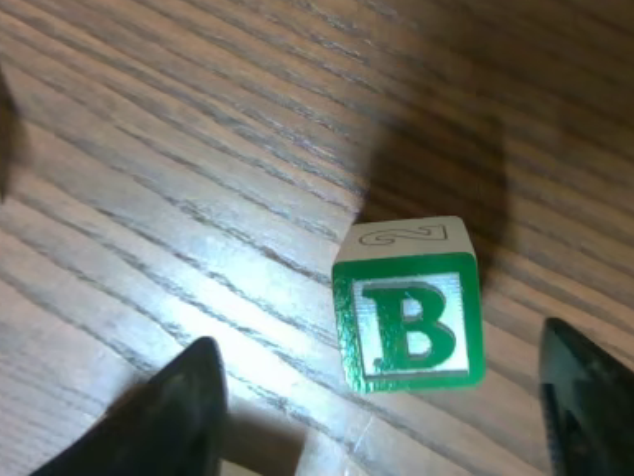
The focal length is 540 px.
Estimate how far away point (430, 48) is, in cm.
13.2
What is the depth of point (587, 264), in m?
0.138
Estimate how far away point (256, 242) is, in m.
0.145
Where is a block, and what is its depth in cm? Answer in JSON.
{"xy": [405, 262], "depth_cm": 10.9}
